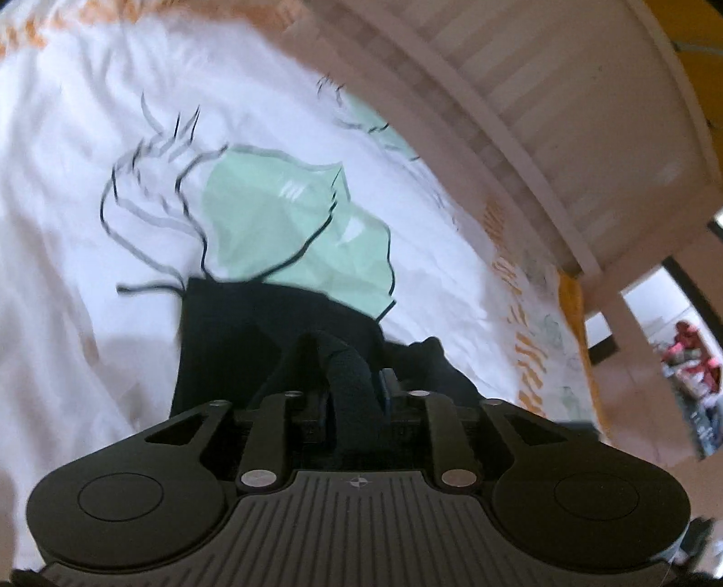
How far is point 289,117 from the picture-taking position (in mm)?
386

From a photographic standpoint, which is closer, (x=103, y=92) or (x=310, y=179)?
(x=103, y=92)

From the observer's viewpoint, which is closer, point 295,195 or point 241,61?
point 295,195

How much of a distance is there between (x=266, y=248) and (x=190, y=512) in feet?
0.711

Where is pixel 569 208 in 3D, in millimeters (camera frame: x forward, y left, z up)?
(1015, -741, 305)

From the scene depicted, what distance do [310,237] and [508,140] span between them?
0.901 m

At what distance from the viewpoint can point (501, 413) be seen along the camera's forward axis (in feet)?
0.268

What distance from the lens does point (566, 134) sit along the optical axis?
86.6cm

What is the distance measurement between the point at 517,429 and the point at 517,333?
0.518 metres

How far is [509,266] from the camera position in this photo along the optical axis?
77.1 cm

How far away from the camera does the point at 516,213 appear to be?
40.23 inches

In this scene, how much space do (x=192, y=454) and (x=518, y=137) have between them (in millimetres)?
1139

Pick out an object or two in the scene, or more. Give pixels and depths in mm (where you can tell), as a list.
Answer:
- dark black garment (235,334)
- white slatted headboard (567,111): 820 mm
- white bedsheet (66,179)

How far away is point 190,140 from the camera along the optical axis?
25.4 cm

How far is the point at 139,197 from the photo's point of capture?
0.176m

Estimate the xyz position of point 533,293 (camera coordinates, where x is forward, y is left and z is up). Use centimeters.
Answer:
(78.6, -43.8, 0.1)

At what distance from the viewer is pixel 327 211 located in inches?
13.12

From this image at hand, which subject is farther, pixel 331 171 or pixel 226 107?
pixel 331 171
